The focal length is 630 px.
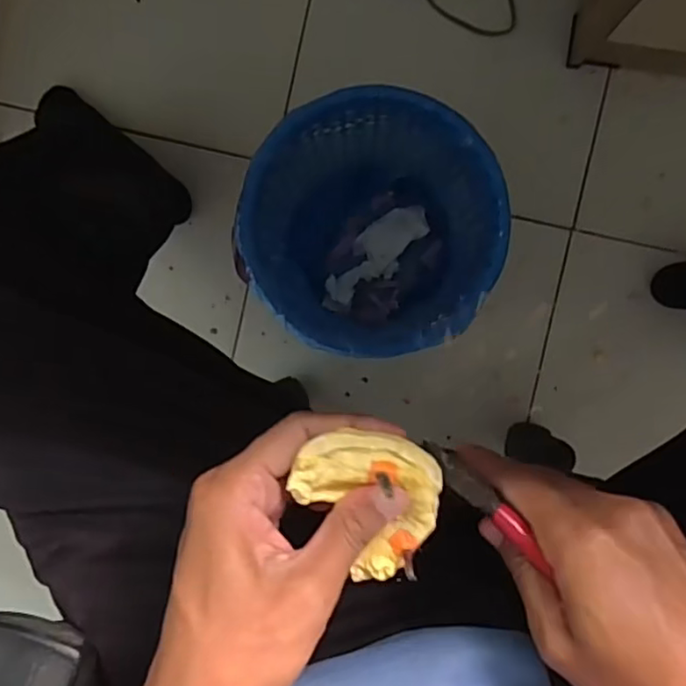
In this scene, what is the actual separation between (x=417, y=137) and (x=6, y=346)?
45.3 cm

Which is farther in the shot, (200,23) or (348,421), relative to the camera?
(200,23)

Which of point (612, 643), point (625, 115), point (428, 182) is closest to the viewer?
point (612, 643)

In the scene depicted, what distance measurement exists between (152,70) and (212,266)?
27.8 cm

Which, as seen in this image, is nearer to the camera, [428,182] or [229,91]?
[428,182]

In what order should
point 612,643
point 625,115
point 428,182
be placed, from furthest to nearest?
point 625,115, point 428,182, point 612,643

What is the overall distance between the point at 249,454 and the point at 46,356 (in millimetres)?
192

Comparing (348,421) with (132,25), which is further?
(132,25)

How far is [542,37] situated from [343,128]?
34.5 cm

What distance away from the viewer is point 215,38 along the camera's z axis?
0.822m

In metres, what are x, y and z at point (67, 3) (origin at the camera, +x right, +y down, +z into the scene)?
(-0.357, -0.440, 0.811)

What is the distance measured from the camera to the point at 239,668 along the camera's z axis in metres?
0.218

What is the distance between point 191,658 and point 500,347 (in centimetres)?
67.4

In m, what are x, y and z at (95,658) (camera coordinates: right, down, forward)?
(-0.127, 0.162, 0.320)

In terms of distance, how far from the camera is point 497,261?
58.4 centimetres

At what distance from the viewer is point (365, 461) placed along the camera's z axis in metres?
0.246

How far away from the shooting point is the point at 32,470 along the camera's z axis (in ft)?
1.209

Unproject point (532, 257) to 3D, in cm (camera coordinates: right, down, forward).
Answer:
(25.3, -11.4, 83.2)

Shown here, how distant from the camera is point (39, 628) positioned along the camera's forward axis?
11.60 inches

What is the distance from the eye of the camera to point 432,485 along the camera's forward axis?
0.834 feet

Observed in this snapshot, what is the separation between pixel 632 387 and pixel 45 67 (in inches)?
34.82

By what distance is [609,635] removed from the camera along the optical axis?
9.25 inches

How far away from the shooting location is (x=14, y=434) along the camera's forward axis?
37.1 cm
